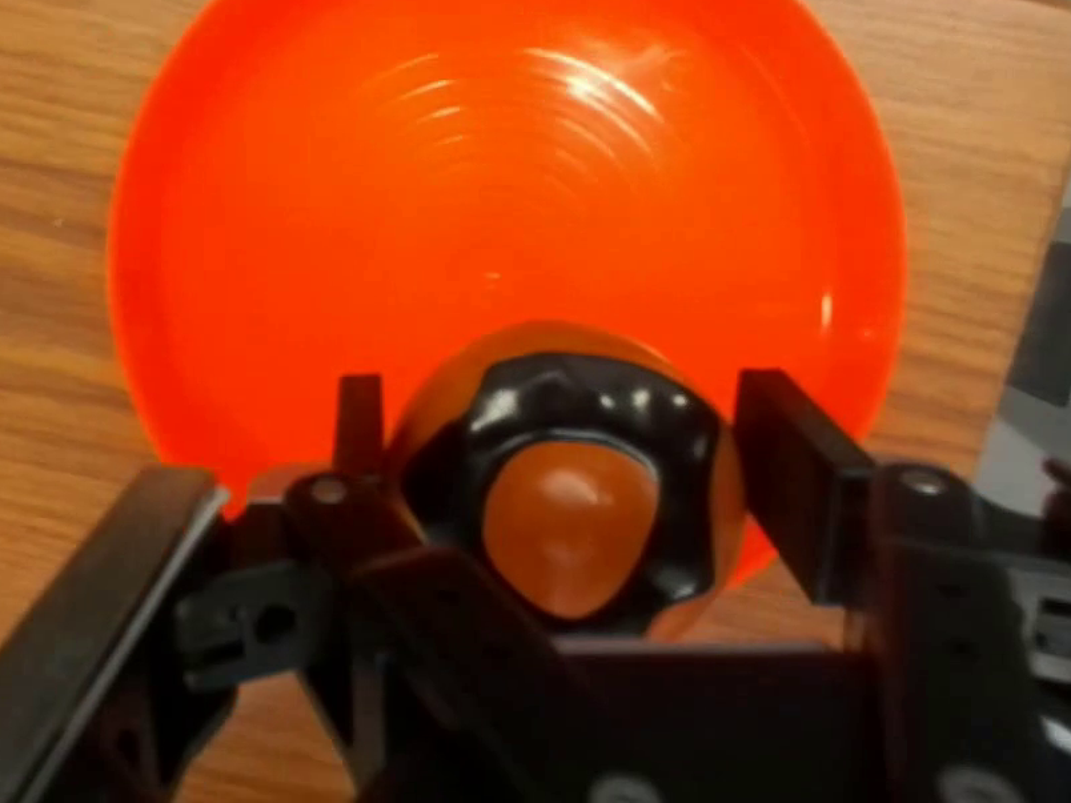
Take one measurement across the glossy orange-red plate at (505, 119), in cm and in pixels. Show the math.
True span: about 18.1 cm
Edge pixels: (113, 203), (880, 135)
Span in the image = sqrt((880 - 113)^2 + (203 - 135)^2) = 770 px
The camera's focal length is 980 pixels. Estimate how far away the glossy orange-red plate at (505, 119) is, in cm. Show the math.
Distance from the camera = focal length * true span / span in the image = 980 * 18.1 / 770 = 23.0 cm
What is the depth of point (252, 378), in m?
0.256
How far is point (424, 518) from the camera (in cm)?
15.6
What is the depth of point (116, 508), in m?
0.118
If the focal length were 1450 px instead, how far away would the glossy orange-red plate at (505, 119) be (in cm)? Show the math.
Distance from the camera = focal length * true span / span in the image = 1450 * 18.1 / 770 = 34.1 cm
